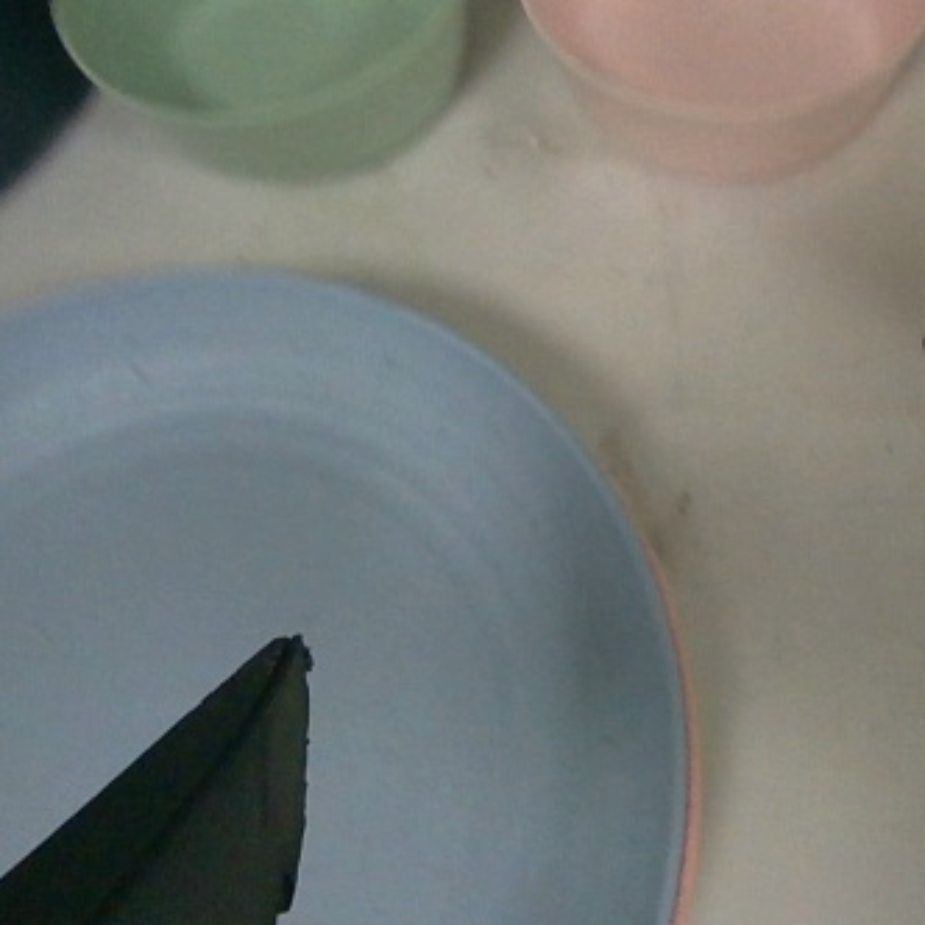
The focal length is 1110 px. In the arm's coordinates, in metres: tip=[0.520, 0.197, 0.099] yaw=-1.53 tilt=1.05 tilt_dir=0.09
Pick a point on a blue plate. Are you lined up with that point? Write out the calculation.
Blue plate: at (135, 480)
Going straight down, the gripper lands at: (714, 875)
Offset right in the image ≈ -0.142 m
Offset up in the image ≈ 0.090 m
Image right, in the arm's axes = (cos(yaw), sin(yaw)) = (cos(-1.53), sin(-1.53)) = (0.041, -0.999)
Image up, in the arm's axes = (-sin(yaw), cos(yaw)) = (0.999, 0.041)
Move = offset right × image right + offset up × image up = -0.142 × (0.041, -0.999) + 0.090 × (0.999, 0.041) = (0.084, 0.146) m
Target = tip + move = (0.520, 0.197) + (0.084, 0.146) = (0.604, 0.343) m
Length of the move = √(0.084² + 0.146²) = 0.168 m
Lined up (within 0.02 m)? 0.168 ≥ 0.02, so no
